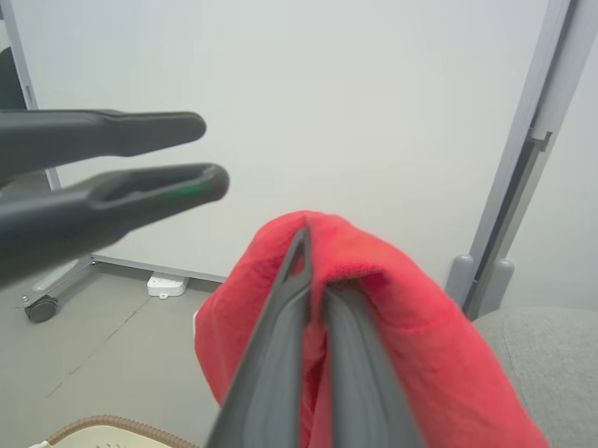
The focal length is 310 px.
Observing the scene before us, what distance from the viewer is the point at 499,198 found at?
1.804 ft

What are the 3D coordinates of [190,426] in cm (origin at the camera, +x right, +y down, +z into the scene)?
(-19.5, 36.3, 55.1)

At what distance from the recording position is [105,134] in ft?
0.338

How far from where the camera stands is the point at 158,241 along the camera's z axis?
31.05 inches

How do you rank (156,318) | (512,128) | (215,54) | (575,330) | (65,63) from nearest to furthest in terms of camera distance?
1. (575,330)
2. (512,128)
3. (215,54)
4. (65,63)
5. (156,318)

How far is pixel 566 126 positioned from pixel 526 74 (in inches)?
4.57

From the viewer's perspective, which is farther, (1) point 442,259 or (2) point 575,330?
(1) point 442,259

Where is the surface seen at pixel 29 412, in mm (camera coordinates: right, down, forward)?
(-496, 348, 562)

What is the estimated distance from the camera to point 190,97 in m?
0.599

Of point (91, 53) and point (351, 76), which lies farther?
point (91, 53)

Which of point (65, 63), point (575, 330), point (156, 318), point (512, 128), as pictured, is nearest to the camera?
point (575, 330)

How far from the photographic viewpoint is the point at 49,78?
654 mm

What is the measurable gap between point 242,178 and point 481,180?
0.471 metres

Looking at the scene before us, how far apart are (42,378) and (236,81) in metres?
0.705

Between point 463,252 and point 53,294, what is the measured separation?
97.9cm

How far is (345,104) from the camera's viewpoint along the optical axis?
1.769 ft

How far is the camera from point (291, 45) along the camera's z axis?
517 millimetres

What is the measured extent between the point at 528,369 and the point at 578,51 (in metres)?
0.485

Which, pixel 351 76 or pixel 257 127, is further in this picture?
pixel 257 127

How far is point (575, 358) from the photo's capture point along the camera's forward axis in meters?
0.263

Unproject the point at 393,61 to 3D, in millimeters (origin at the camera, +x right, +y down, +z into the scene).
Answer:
(156, -270, 490)

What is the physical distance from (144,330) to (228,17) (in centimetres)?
68.8

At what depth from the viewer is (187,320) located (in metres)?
0.766
